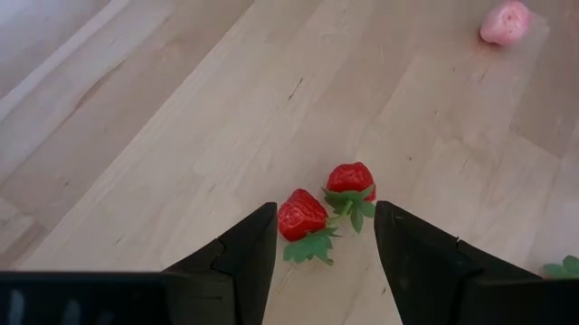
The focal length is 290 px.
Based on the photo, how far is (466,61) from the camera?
0.814 ft

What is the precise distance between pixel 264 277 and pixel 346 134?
0.491ft

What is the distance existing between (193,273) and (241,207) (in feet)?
0.452

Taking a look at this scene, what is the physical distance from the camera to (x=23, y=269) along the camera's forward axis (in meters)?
0.172

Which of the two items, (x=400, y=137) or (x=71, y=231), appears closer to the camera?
(x=71, y=231)

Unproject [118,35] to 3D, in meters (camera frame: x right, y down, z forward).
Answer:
(-0.134, -0.100, 0.223)

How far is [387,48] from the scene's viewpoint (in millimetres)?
244

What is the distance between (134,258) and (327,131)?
153mm

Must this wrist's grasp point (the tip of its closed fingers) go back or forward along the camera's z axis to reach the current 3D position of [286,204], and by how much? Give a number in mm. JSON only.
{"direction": "forward", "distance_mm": 69}

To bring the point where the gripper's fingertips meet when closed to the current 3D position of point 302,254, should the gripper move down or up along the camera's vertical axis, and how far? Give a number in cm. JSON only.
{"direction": "down", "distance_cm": 3.1}

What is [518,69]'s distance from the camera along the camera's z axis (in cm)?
25.1

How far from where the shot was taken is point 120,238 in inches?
7.17

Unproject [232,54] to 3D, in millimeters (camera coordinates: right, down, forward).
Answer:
(-46, -87, 228)

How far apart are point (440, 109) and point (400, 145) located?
0.049 meters

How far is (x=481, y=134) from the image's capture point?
0.751ft

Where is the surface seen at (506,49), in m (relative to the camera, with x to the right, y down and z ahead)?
(0.189, -0.103, 0.256)

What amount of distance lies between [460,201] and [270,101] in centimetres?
15.8

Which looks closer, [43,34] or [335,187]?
[335,187]

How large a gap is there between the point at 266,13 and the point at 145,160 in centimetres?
15.2

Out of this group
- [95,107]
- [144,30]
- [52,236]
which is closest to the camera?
[52,236]

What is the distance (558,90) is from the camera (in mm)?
249

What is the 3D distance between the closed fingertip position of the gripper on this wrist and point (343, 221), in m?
0.075

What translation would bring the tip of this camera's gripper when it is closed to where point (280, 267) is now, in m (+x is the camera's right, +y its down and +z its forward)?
(-0.017, 0.046, 0.077)

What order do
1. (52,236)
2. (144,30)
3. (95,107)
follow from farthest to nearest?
(144,30)
(95,107)
(52,236)

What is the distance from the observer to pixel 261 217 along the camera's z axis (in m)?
0.090

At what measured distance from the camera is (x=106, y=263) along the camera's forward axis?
0.177 meters

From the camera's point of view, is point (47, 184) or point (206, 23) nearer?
point (47, 184)
